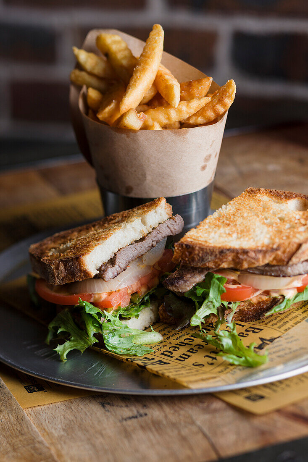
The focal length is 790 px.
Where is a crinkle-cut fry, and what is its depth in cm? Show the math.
Pixel: (143, 70)
Endpoints: (125, 111), (161, 27)
Span in pixels = sqrt((161 - 125)**2 + (111 - 27)**2) = 91 px
Real span ~ 6.7 cm
Distance from the camera = focal length * real span / span in pixels = 790 * 6.7 / 91 = 58.2 cm
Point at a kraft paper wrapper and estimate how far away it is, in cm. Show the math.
Pixel: (147, 147)
Endpoints: (71, 87), (206, 185)
Span in pixels = sqrt((206 - 71)**2 + (185 - 87)**2) = 167 px
Real span ~ 12.7 cm
Distance from the camera = focal length * real span / span in pixels = 790 * 12.7 / 167 = 60.1 cm
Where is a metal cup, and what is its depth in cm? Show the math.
Pixel: (179, 204)
Endpoints: (102, 201), (209, 207)
Span in pixels = sqrt((209 - 102)**2 + (207 - 201)**2) = 107 px
Real span ~ 8.5 cm
Distance from the camera = focal length * real span / span in pixels = 790 * 8.5 / 107 = 62.8 cm
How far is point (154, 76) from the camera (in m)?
0.573
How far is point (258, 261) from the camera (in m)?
0.510
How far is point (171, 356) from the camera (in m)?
0.509
